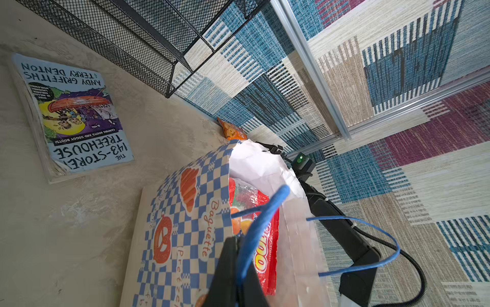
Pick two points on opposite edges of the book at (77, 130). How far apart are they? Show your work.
Actual size ~ 19.8 cm
Endpoints: (55, 63), (91, 171)
Size in the image = sqrt((91 - 55)**2 + (171 - 63)**2) = 114 px
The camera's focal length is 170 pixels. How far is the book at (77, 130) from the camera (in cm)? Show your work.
Depth = focal length * actual size / size in the image = 170 * 19.8 / 114 = 29.5 cm
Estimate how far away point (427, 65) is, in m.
0.587
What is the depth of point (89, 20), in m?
0.372
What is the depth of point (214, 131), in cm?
65.4
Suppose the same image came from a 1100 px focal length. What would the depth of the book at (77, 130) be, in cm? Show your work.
Depth = focal length * actual size / size in the image = 1100 * 19.8 / 114 = 191.1 cm
